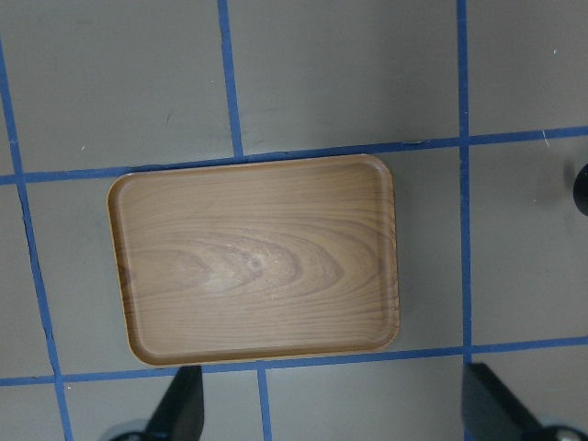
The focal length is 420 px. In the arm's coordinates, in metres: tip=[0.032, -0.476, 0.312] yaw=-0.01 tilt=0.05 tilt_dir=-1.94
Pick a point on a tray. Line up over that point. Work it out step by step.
Tray: at (266, 259)
Going straight down, the gripper lands at: (313, 230)
Gap right in the image ≈ -0.052 m
Gap up in the image ≈ -0.034 m
Image right, in the arm's axes = (cos(yaw), sin(yaw)) = (cos(-0.01), sin(-0.01)) = (1.000, -0.010)
Image up, in the arm's axes = (-sin(yaw), cos(yaw)) = (0.010, 1.000)
Move = gap right * image right + gap up * image up = -0.052 * (1.000, -0.010) + (-0.034) * (0.010, 1.000) = (-0.052, -0.033) m
New position = tip + move = (0.032, -0.476) + (-0.052, -0.033) = (-0.020, -0.509) m
Length of the move = sqrt((-0.052)^2 + (-0.033)^2) = 0.062 m
Lined up already (within 0.02 m)? 0.062 >= 0.02, so no
